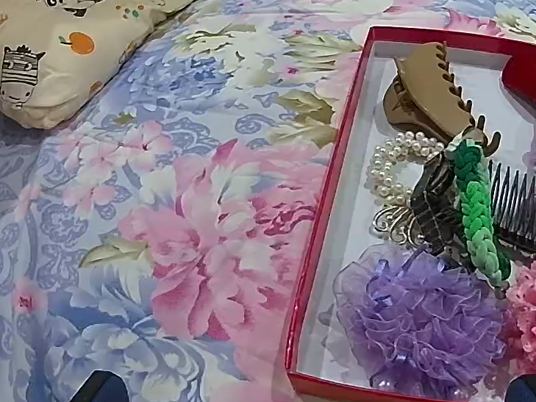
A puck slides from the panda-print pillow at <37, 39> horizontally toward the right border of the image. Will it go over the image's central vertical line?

Yes.

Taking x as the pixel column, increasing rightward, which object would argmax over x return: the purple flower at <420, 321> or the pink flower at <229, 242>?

The purple flower.

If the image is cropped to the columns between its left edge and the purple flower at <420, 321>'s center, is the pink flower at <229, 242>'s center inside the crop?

Yes.

